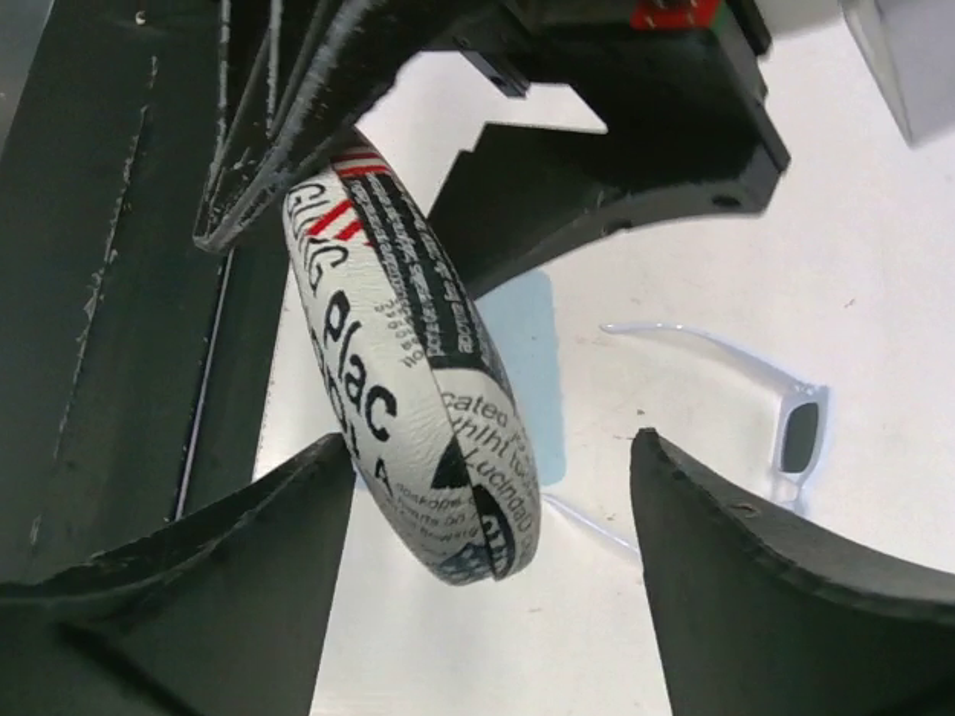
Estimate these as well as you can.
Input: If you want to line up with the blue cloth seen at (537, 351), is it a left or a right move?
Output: Easy: right.
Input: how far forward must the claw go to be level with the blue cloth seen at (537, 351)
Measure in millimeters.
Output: Close to 192 mm.
